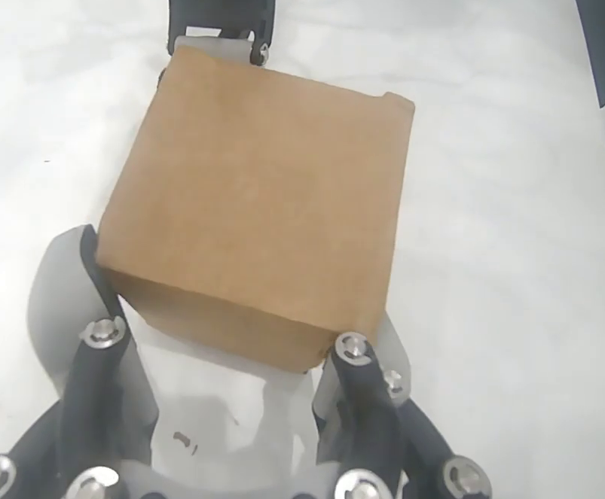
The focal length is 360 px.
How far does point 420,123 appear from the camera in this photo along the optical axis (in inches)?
9.45

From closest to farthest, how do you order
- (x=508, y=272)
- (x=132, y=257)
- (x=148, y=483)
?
(x=148, y=483)
(x=132, y=257)
(x=508, y=272)

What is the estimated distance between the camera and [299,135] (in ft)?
0.359

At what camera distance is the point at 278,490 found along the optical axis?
0.059m

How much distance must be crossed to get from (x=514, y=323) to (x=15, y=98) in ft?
1.022

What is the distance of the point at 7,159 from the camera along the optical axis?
0.177m

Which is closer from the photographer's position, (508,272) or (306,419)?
(306,419)

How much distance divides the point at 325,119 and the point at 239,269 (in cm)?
5.4

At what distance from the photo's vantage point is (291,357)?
0.130 m

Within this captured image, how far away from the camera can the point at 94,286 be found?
0.081 meters

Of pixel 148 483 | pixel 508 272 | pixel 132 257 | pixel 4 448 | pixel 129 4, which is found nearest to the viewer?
pixel 148 483

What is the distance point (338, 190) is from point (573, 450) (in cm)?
17.4

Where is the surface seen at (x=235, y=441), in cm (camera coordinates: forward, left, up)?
(14.8, 2.8, -8.2)

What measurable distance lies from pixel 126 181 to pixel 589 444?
23.0 centimetres

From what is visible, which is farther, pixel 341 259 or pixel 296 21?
pixel 296 21

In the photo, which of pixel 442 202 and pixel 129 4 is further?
pixel 129 4

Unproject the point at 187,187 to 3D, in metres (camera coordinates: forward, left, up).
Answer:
(0.098, 0.032, 0.017)

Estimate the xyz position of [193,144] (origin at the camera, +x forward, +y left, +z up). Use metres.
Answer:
(0.103, 0.032, 0.031)

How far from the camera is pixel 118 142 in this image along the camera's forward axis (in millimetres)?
195

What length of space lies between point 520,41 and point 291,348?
307mm

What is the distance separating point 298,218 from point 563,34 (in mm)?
333

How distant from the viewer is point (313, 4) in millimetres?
272

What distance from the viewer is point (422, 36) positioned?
10.85 inches
